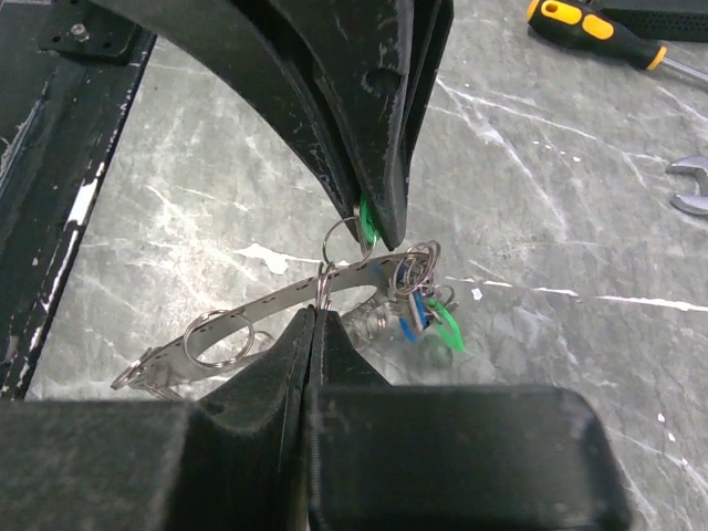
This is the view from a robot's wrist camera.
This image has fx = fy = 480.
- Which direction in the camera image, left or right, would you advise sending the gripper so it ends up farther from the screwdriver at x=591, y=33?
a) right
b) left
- b
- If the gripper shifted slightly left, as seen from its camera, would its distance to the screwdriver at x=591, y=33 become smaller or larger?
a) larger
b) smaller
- a
